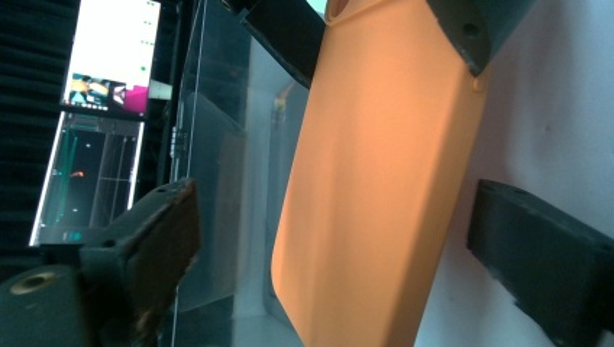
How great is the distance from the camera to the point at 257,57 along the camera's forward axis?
0.283 metres

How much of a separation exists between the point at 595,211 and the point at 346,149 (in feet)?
0.247

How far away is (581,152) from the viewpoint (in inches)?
3.76

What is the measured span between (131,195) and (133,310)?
4.945 feet

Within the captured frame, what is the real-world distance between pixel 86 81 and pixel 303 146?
1643 millimetres

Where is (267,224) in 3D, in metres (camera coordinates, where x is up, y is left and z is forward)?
(-0.054, 0.042, 0.333)

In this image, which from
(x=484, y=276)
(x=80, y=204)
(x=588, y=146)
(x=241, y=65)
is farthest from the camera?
(x=80, y=204)

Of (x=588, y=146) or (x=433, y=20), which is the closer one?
(x=433, y=20)

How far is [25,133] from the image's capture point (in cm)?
156.5

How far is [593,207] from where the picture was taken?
9.2cm

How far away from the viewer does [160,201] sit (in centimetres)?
8.7

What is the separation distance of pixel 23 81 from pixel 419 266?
2.166m

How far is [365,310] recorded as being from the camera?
0.073m

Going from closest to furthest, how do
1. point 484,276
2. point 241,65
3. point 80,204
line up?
point 484,276, point 241,65, point 80,204

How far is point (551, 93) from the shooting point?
10.5 cm

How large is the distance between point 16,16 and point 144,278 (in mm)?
2290

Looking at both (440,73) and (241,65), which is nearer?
(440,73)

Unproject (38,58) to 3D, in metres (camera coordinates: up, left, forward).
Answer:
(0.600, 1.397, 1.622)

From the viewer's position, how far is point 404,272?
0.214 feet

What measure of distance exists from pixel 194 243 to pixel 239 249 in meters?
0.270

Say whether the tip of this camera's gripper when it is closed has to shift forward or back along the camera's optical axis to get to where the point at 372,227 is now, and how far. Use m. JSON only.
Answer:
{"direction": "back", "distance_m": 0.039}

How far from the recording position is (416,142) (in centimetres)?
6.7

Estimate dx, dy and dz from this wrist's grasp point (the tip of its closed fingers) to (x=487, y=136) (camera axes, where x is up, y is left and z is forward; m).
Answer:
(0.022, -0.062, 0.010)

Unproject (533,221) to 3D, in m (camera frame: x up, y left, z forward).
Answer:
(-0.012, -0.056, 0.077)

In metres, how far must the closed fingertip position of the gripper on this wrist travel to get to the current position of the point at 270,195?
0.224

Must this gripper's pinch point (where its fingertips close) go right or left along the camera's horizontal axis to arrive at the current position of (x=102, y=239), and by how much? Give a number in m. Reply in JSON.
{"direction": "left", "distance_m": 0.053}
